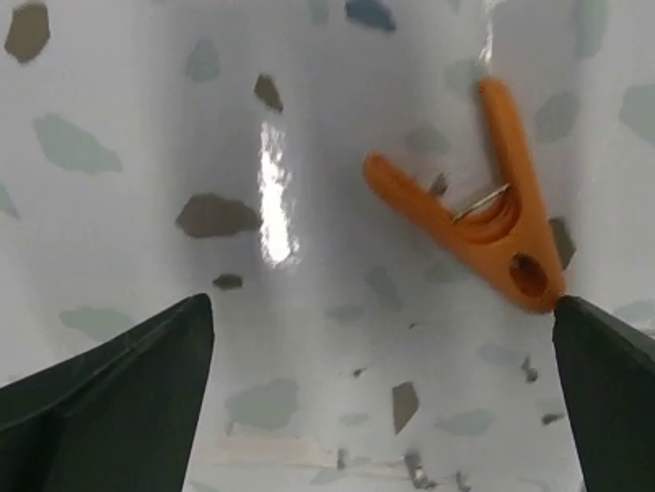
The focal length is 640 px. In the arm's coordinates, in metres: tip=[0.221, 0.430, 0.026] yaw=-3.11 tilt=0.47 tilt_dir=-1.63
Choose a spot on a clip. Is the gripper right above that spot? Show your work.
Clip: at (502, 241)
Spot straight below the gripper: (379, 284)
Error right in the image ≈ 0.028 m
Error up in the image ≈ 0.015 m
Image right, in the arm's axes = (cos(yaw), sin(yaw)) = (cos(-3.11), sin(-3.11)) = (-1.000, -0.032)
Image up, in the arm's axes = (-sin(yaw), cos(yaw)) = (0.032, -1.000)
Move = error right * image right + error up * image up = 0.028 * (-1.000, -0.032) + 0.015 * (0.032, -1.000) = (-0.028, -0.016) m
Goal = tip + move = (0.221, 0.430) + (-0.028, -0.016) = (0.193, 0.414) m
Distance to move = sqrt((-0.028)^2 + (-0.016)^2) = 0.032 m
Lined up (within 0.02 m)? 0.032 >= 0.02, so no
